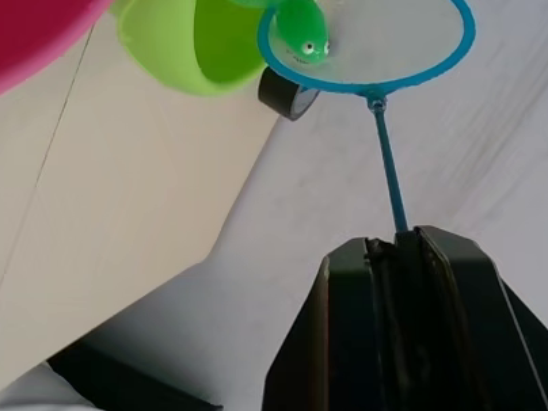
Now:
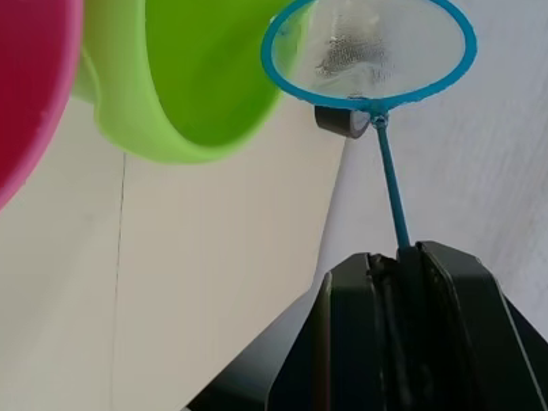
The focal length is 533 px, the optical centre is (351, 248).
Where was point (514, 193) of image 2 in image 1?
[424, 210]
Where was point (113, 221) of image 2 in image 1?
[44, 138]
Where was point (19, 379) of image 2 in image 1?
out of view
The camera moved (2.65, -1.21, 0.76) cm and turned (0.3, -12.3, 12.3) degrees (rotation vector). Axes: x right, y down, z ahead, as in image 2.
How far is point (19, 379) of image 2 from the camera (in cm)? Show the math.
In image 1: out of view, so can't triangulate
Estimated depth ≈ 27.1 cm
